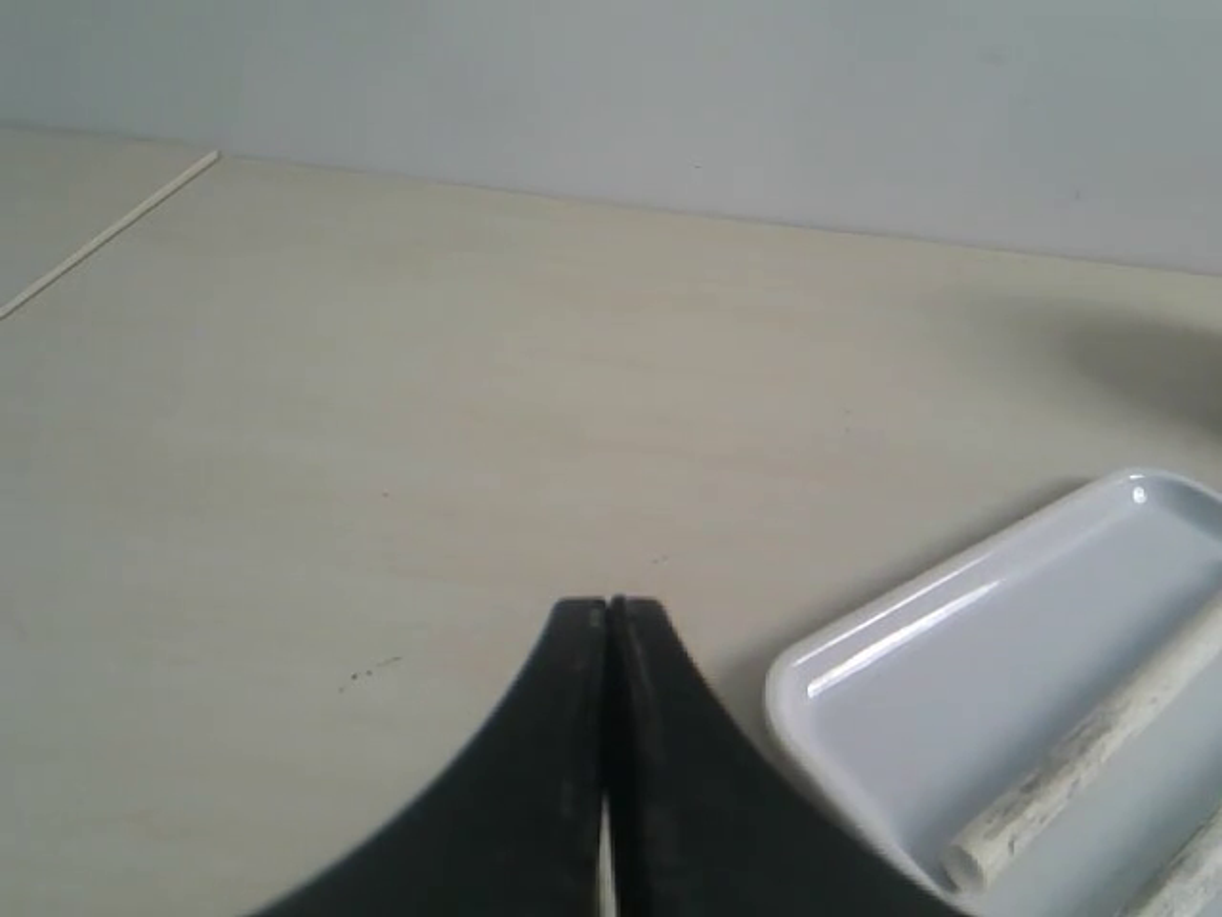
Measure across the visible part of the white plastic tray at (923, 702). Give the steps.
Actual size ≈ 13.1 cm
Edge pixels: (964, 554), (1142, 882)
Size in pixels = √((1142 − 964)² + (882 − 554)²) = 373 px
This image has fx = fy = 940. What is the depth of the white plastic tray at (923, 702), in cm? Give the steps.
Depth = focal length × actual size / size in pixels = 940 × 13.1 / 373 = 33.0 cm
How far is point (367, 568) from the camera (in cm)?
36.8
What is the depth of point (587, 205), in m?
0.679
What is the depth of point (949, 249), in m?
0.658
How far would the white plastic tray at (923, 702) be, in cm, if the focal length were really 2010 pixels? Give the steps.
Depth = focal length × actual size / size in pixels = 2010 × 13.1 / 373 = 70.6 cm
